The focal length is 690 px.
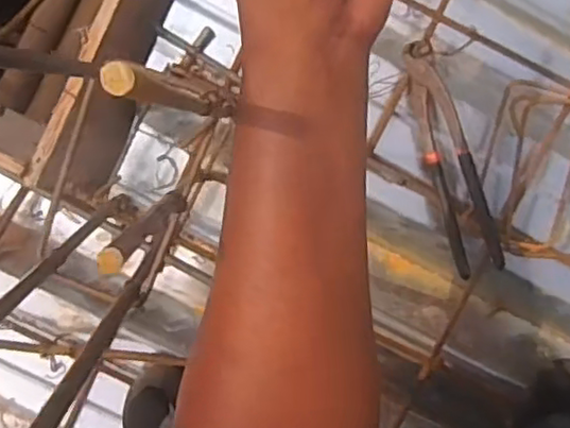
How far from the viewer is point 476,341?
74.4cm

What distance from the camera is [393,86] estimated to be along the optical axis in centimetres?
66.7

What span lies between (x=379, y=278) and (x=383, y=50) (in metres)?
0.240

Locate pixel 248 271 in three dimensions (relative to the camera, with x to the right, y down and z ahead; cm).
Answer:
(-1.6, 2.5, 30.2)

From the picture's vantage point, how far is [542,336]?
0.748m

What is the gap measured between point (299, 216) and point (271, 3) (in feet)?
0.296

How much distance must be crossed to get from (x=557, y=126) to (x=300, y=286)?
479 mm

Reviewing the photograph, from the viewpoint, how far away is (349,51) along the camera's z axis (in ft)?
0.970

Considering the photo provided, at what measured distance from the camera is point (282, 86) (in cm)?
29.2

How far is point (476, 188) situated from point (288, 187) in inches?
15.44

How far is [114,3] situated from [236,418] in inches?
16.24

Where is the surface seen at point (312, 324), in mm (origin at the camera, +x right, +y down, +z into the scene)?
(12, 48, 298)

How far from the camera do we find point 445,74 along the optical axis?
2.387ft

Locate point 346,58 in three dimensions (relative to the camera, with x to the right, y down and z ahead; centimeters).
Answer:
(2.7, -6.7, 29.5)

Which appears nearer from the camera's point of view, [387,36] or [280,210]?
[280,210]

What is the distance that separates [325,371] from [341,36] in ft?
0.471

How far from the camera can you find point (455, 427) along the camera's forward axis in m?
0.788

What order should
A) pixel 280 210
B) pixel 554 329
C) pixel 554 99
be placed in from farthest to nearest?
pixel 554 329
pixel 554 99
pixel 280 210

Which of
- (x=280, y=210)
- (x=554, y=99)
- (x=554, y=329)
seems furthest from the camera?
(x=554, y=329)

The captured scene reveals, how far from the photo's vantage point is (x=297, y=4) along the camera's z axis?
0.911 ft

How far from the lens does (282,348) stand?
295 mm

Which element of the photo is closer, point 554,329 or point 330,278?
point 330,278
